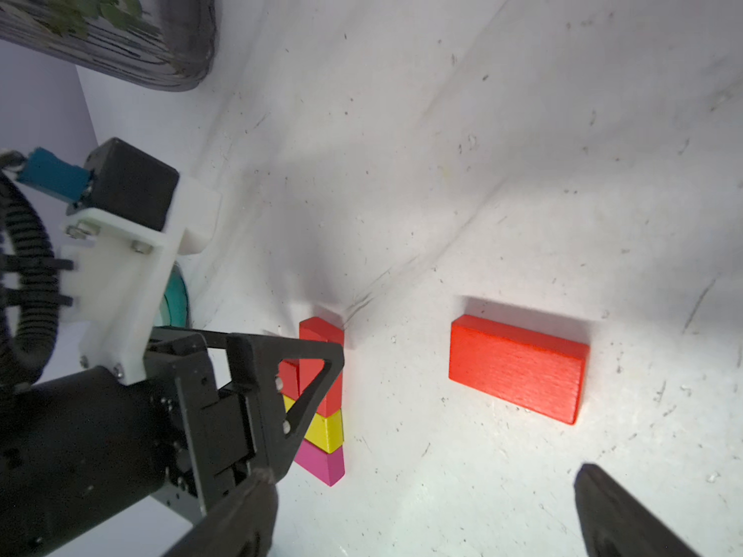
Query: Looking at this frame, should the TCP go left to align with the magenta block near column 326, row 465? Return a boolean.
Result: true
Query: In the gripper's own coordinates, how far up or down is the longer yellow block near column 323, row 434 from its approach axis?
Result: down: 11 cm
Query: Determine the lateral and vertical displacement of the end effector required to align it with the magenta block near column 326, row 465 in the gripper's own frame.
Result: left: 7 cm, then down: 13 cm
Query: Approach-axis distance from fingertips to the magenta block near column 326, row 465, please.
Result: ~11 cm
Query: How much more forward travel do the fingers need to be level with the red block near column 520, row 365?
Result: ~5 cm
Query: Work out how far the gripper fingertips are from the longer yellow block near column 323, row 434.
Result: ~17 cm
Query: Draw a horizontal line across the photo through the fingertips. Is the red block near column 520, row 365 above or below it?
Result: above
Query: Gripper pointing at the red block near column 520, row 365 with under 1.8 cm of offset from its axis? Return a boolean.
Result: false
